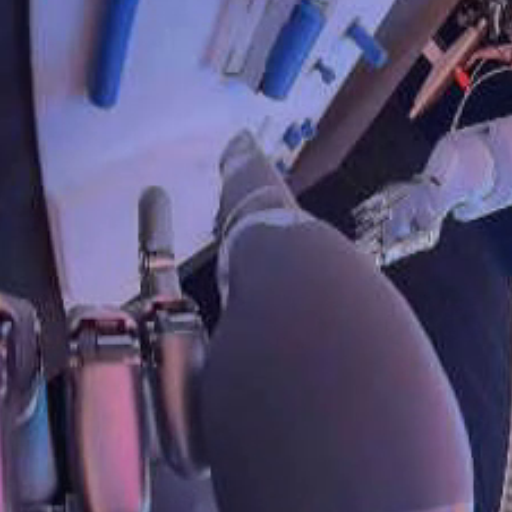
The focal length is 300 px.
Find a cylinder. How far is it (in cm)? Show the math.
Location: (293, 46)
Edge pixels: (266, 96), (316, 2)
Size in pixels = sqrt((316 - 266)**2 + (96 - 2)**2) = 106 px
Actual size ~ 6.5 cm
Distance = focal length * actual size / size in pixels = 300 * 6.5 / 106 = 18.4 cm
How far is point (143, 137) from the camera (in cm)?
18.9
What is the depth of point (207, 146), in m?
0.253
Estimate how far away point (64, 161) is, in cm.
15.3
